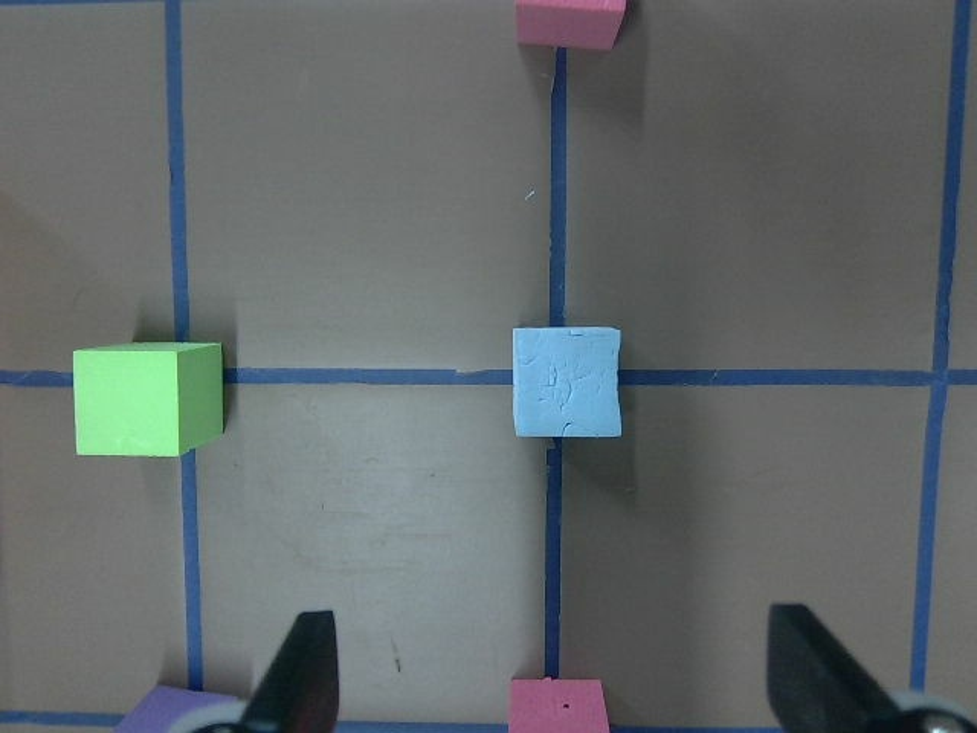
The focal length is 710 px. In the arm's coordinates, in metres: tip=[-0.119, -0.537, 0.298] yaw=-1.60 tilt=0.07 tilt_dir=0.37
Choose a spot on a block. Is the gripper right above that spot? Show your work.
Block: at (147, 397)
Spot straight below the gripper: (527, 433)
Offset right in the image: about -0.216 m
Offset up in the image: about 0.034 m
Image right, in the arm's axes = (cos(yaw), sin(yaw)) = (cos(-1.60), sin(-1.60)) = (-0.029, -1.000)
Image up, in the arm's axes = (-sin(yaw), cos(yaw)) = (1.000, -0.029)
Move = offset right * image right + offset up * image up = -0.216 * (-0.029, -1.000) + 0.034 * (1.000, -0.029) = (0.040, 0.215) m
Goal = tip + move = (-0.119, -0.537) + (0.040, 0.215) = (-0.079, -0.322) m
Length of the move = sqrt(0.040^2 + 0.215^2) = 0.219 m
Lined up (within 0.02 m)? 0.219 >= 0.02, so no
